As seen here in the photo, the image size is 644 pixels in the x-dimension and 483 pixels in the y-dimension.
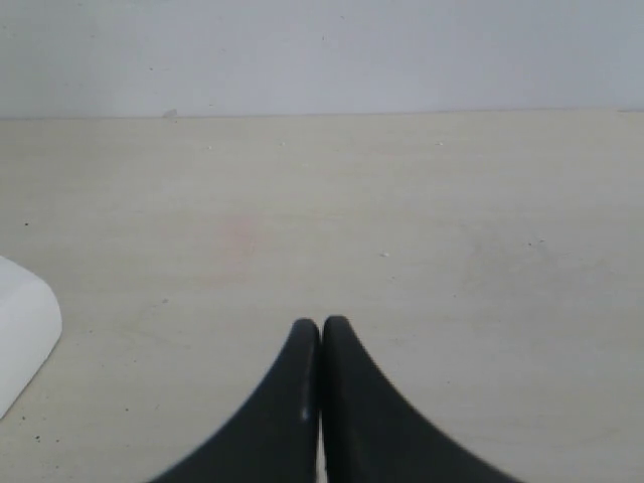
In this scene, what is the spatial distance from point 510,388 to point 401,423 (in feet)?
0.90

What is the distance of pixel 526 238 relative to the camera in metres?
0.44

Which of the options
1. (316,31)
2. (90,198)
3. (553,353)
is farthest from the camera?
(316,31)

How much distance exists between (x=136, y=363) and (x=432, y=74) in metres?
0.49

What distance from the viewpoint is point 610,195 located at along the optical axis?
0.49 metres

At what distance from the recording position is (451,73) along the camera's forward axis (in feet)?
2.07

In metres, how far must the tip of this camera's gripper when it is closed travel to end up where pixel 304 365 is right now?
0.03

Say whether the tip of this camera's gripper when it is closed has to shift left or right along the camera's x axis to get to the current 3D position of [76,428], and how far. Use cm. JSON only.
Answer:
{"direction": "left", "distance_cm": 14.7}

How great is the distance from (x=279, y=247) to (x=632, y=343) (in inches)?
10.80

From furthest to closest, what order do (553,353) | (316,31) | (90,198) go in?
(316,31) > (90,198) > (553,353)

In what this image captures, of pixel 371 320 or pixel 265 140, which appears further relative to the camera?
pixel 265 140

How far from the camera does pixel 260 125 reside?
0.66 meters

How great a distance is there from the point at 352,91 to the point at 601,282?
1.258 ft

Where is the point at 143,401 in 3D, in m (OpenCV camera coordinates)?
(-0.112, 0.114, 0.315)

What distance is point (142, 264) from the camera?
0.43 meters

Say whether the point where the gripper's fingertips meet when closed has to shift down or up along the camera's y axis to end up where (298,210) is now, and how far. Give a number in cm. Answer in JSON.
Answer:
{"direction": "up", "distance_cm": 4.2}

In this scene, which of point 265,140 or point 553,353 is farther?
point 265,140

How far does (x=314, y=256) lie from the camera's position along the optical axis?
0.43m

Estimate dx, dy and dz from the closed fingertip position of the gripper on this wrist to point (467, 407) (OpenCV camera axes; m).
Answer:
(0.090, 0.082, 0.185)

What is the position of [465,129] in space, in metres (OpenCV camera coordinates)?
(0.181, -0.115, 0.621)

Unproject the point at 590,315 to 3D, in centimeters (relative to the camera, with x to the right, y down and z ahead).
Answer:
(19.5, 6.8, 36.3)

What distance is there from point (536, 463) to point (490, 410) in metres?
0.04

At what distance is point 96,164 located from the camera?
580 mm

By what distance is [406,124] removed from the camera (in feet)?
2.09

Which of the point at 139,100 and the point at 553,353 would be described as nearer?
the point at 553,353

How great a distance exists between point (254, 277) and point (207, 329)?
6.2 cm

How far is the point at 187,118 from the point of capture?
26.88 inches
